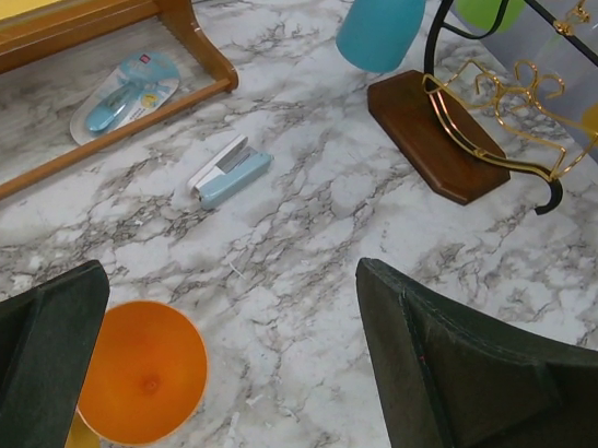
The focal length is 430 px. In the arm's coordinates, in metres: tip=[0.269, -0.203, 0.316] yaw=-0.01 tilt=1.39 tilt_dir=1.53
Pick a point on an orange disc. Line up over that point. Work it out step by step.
Orange disc: pixel (144, 384)
Where the gripper would land: (200, 382)
Offset right in the image ≈ -0.051 m
Offset up in the image ≈ 0.001 m
Image right, in the arm's axes = (cos(yaw), sin(yaw)) = (cos(-0.01), sin(-0.01)) = (1.000, -0.010)
Image up, in the arm's axes = (-sin(yaw), cos(yaw)) = (0.010, 1.000)
Move = offset right × image right + offset up × image up = -0.051 × (1.000, -0.010) + 0.001 × (0.010, 1.000) = (-0.051, 0.002) m
New position = tip + move = (0.269, -0.203) + (-0.051, 0.002) = (0.218, -0.201) m
Length of the move = √((-0.051)² + 0.002²) = 0.051 m
Lined up to begin with (within 0.02 m)? 0.051 ≥ 0.02, so no
